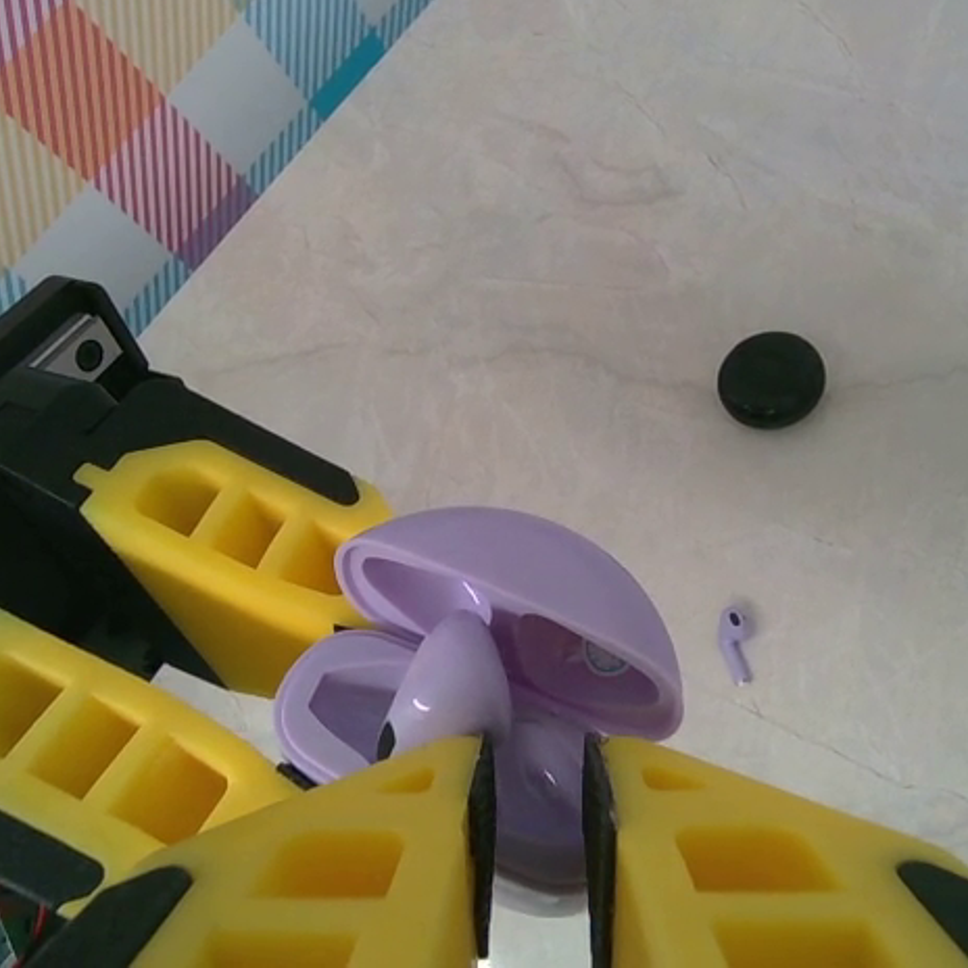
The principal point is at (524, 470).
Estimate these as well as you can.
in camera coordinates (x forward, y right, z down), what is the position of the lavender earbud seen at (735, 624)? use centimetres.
(35.3, 9.1, 6.7)

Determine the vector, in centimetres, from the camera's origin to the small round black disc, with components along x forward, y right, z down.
(38.2, 11.6, -4.5)

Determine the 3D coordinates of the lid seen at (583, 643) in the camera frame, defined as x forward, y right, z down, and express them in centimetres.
(9.9, 0.7, 2.1)

